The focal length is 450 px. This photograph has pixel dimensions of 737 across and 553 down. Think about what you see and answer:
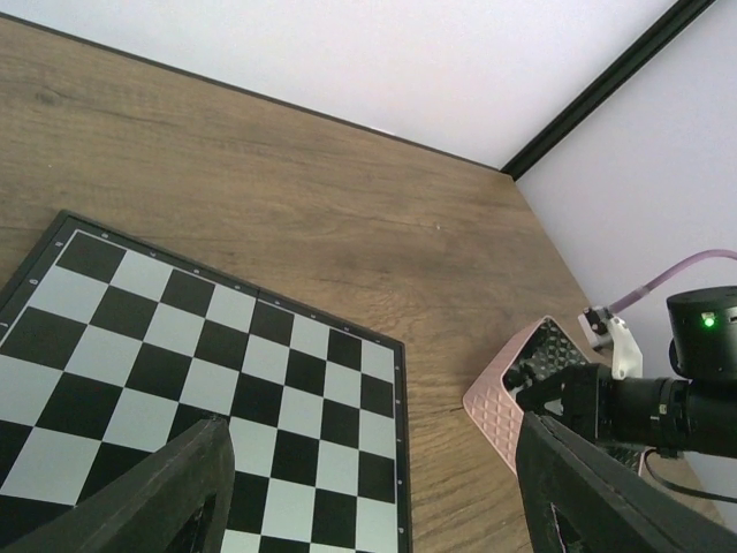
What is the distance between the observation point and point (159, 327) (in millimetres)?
289

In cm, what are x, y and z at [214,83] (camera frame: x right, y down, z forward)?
(-18.9, -23.5, 53.5)

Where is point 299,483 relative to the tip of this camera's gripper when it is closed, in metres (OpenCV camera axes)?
(-0.047, 0.093, 0.188)

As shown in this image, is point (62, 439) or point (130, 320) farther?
point (130, 320)

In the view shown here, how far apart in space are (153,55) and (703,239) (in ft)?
2.568

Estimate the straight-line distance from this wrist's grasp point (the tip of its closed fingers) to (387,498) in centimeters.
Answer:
24.7

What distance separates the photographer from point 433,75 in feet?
2.130

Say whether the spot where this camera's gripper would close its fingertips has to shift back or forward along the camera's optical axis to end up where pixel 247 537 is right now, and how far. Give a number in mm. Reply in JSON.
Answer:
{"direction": "forward", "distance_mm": 154}

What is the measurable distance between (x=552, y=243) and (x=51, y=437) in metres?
0.756

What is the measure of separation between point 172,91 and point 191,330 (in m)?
0.283

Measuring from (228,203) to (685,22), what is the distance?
0.752 meters

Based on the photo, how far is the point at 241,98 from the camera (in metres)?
0.512

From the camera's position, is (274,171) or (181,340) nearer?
(181,340)

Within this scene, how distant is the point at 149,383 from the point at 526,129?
2.567 ft

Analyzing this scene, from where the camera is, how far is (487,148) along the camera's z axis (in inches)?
33.10

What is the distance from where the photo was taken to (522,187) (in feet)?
2.982

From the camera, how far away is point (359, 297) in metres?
0.437

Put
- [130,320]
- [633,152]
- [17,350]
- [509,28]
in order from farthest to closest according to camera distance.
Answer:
1. [633,152]
2. [509,28]
3. [130,320]
4. [17,350]

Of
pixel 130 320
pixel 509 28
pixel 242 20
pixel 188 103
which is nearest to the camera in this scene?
pixel 130 320

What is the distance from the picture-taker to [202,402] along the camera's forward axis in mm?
277

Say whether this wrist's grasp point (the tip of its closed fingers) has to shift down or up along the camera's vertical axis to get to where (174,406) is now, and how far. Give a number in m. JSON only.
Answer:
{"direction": "down", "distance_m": 0.040}

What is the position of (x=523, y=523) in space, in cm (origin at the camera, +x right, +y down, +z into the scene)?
(13.1, 21.3, 39.1)

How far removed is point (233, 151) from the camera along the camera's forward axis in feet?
1.485

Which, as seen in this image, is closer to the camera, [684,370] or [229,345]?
[229,345]

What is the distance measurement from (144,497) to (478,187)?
74.4 cm

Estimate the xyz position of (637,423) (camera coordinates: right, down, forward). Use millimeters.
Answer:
(212, 114, 358)

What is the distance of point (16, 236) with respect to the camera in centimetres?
28.7
